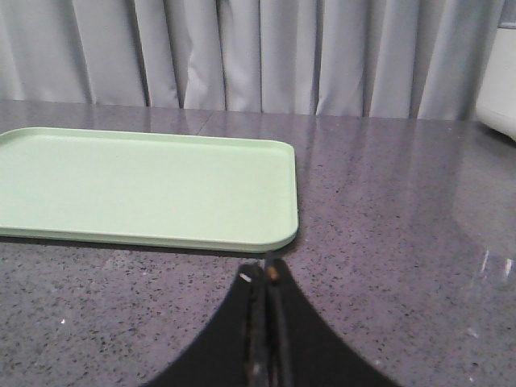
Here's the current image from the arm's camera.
- how far is the light-green tray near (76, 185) away from the gripper tips
- 34.1 cm
